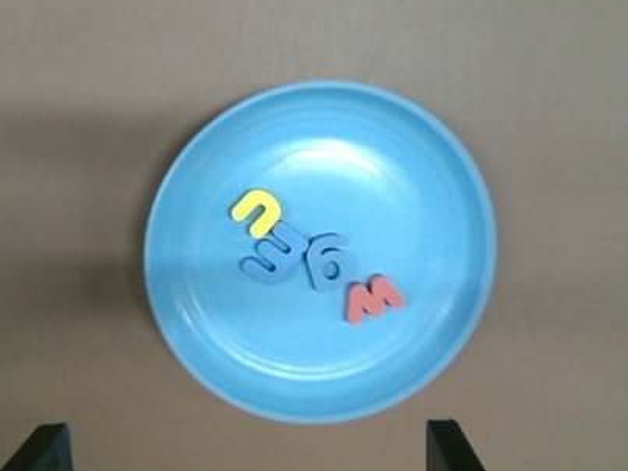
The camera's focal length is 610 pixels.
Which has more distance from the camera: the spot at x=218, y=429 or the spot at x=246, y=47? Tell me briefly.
Farther: the spot at x=218, y=429

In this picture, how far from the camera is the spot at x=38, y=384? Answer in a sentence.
It's 36.9 centimeters away.

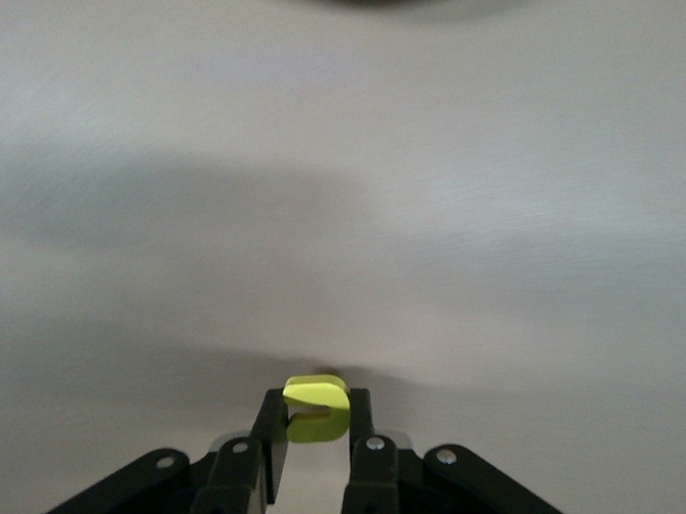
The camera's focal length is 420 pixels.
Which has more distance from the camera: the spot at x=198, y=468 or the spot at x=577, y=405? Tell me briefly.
Farther: the spot at x=577, y=405

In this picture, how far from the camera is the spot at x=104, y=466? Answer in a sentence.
It's 18.0 centimeters away.

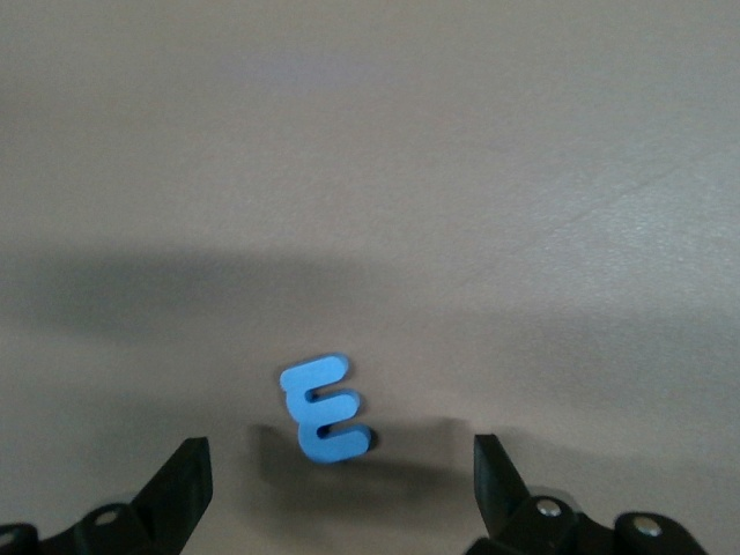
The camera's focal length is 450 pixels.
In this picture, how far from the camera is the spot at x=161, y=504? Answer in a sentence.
It's 11.4 centimeters away.

